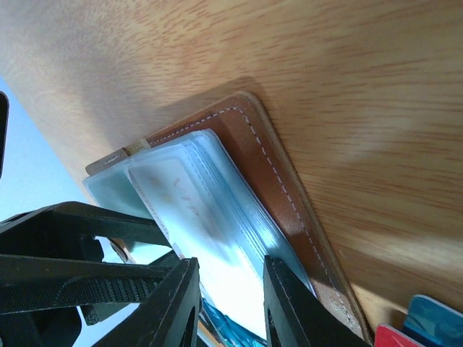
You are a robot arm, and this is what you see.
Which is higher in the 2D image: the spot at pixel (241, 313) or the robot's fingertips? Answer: the robot's fingertips
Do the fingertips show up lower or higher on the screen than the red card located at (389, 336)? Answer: higher
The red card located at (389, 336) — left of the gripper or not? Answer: no
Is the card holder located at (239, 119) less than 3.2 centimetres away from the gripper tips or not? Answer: no
